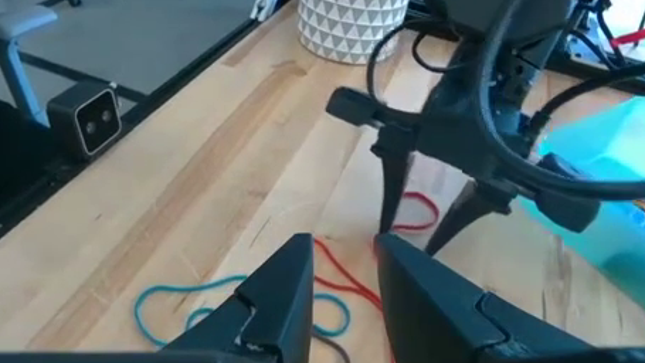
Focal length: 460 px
Comparing the point at x=615, y=209 and the point at x=40, y=302, the more distant object is the point at x=615, y=209.
In this photo, of the point at x=571, y=355 and the point at x=614, y=297, the more distant one is the point at x=614, y=297.
Measured from the camera, the point at x=628, y=253 is 340 millimetres away.
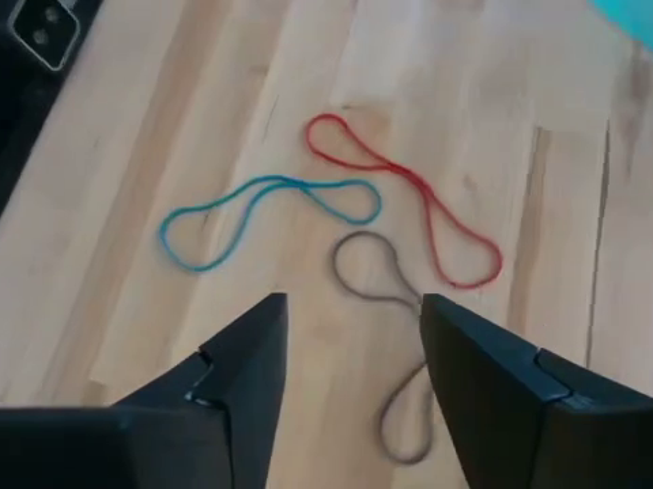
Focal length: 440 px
Measured from the camera, the point at x=80, y=285 is 265 millimetres away.
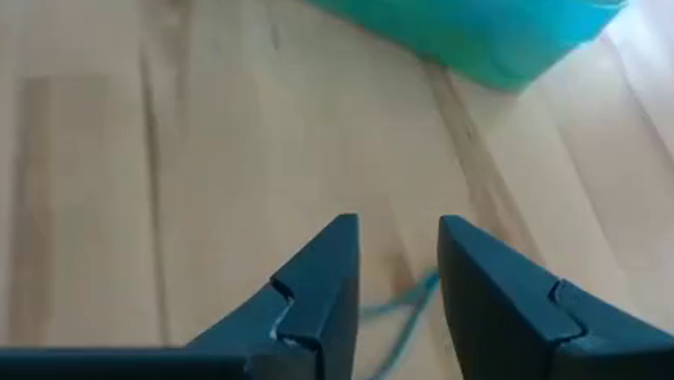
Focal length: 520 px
Measured from the camera, the point at x=10, y=8 is 209 millimetres away.
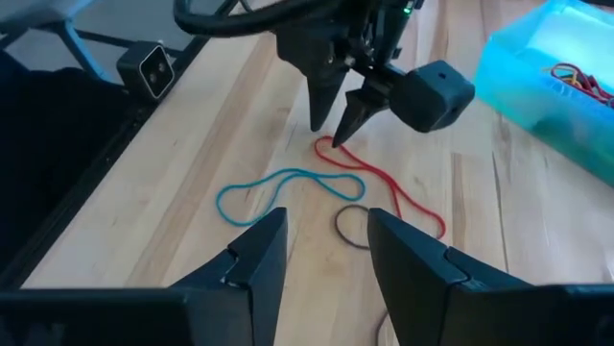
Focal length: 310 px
Measured from the camera, the point at x=343, y=54 is 219 millimetres away.
